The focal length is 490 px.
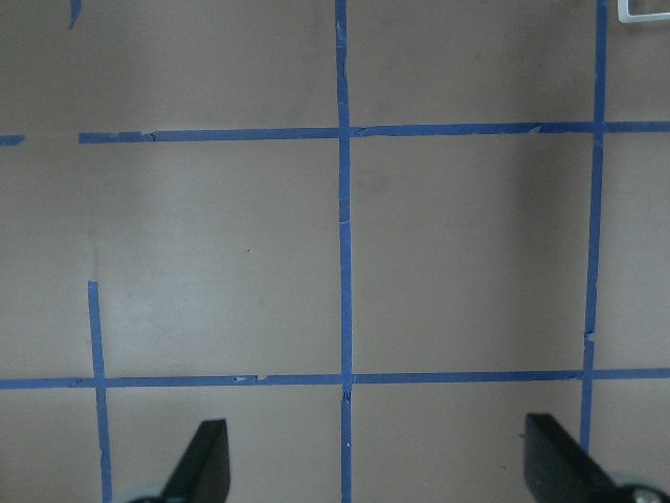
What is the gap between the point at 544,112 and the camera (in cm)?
45.5

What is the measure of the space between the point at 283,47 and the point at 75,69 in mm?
195

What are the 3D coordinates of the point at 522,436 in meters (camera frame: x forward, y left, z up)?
(0.490, -0.187, -0.186)

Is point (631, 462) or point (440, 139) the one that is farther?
point (631, 462)

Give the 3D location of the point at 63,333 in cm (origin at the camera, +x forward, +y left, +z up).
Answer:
(48.2, 27.2, -8.1)

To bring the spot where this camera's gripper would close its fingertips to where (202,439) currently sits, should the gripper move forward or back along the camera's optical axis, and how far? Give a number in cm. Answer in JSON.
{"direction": "back", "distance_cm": 2.9}

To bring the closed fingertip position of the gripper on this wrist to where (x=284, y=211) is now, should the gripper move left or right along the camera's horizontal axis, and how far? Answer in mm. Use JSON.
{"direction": "left", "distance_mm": 63}

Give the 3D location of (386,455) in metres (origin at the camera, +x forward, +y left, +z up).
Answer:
(0.493, -0.050, -0.206)

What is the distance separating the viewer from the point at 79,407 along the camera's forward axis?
490 millimetres

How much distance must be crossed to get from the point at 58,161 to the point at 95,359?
19.6 cm

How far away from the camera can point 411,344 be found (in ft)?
1.576

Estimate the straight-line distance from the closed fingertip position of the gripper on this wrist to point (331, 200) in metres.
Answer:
0.324

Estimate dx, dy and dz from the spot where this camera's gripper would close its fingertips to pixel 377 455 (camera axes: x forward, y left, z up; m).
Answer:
(0.333, -0.029, -0.149)

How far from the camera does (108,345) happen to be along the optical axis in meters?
0.483

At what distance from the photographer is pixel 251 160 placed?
1.515 ft

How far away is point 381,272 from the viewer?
47.3 cm

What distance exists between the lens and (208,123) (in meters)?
0.458

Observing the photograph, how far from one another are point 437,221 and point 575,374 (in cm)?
20.7

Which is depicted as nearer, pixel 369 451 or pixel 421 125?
pixel 421 125

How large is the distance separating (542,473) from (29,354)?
1.666 ft

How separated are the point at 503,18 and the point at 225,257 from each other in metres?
0.341

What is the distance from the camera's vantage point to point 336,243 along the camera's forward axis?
1.542 ft

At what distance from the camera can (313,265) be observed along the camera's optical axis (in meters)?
0.473

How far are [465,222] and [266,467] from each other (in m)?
0.317
